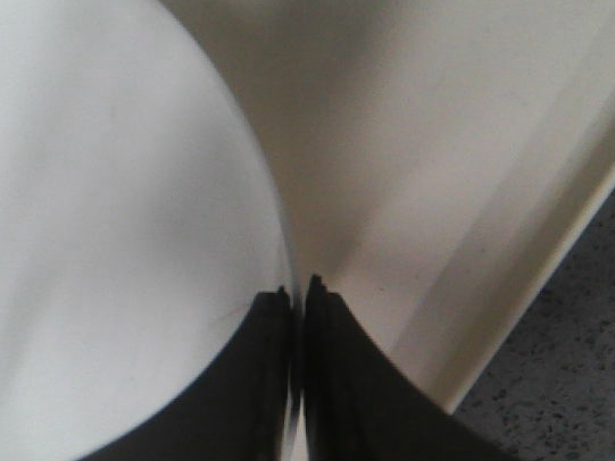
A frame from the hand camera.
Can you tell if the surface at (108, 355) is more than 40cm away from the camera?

No.

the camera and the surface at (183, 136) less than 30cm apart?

Yes.

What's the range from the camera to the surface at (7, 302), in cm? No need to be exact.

16

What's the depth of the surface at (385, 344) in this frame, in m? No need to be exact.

0.15

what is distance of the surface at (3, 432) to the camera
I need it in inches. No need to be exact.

7

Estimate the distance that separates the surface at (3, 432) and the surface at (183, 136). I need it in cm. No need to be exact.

10

